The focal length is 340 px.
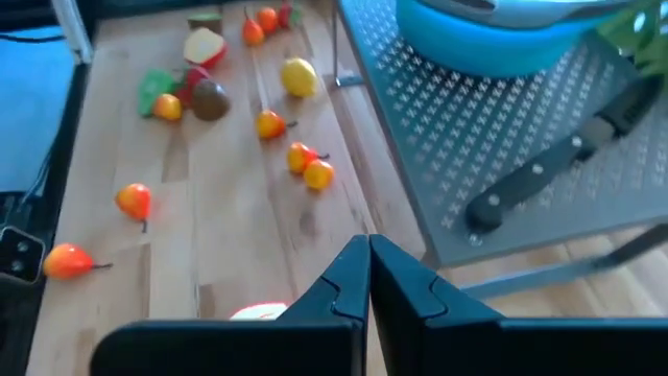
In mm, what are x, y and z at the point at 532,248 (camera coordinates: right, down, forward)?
(111, 35, 195)

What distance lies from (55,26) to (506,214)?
693 mm

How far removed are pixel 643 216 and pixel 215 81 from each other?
0.43 metres

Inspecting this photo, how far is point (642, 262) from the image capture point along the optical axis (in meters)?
0.33

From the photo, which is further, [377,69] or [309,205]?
[309,205]

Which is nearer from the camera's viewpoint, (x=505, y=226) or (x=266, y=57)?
(x=505, y=226)

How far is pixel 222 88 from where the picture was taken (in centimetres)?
45.7

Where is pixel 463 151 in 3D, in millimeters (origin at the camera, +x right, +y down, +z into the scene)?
(82, -24, 226)

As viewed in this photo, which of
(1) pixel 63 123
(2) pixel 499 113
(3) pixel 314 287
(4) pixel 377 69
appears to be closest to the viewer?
(3) pixel 314 287

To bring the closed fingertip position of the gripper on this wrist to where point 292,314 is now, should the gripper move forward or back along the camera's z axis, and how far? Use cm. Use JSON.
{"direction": "back", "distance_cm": 5.0}

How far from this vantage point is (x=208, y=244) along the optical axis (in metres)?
0.34

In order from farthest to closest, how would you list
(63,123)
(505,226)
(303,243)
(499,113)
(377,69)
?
(63,123) → (303,243) → (377,69) → (499,113) → (505,226)

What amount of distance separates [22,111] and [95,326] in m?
0.33

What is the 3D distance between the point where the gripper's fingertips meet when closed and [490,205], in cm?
10.9

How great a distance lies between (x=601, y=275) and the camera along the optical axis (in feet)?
1.04

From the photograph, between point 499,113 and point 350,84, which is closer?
point 499,113

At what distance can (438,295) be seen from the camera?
6.6cm

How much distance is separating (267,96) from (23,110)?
0.32m

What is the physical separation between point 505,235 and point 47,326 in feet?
1.23

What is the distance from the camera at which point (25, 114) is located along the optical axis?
0.43m

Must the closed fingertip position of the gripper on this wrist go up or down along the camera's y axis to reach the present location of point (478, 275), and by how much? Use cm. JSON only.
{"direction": "down", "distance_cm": 6.4}

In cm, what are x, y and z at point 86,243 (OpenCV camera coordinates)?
(-25.3, 5.6, 33.3)

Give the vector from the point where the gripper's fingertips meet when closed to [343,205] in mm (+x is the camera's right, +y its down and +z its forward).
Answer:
(-7, 0, 252)

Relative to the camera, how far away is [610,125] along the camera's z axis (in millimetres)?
230

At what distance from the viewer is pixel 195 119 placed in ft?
1.40

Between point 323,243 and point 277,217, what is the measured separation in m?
0.06

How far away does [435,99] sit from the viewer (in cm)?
25.3
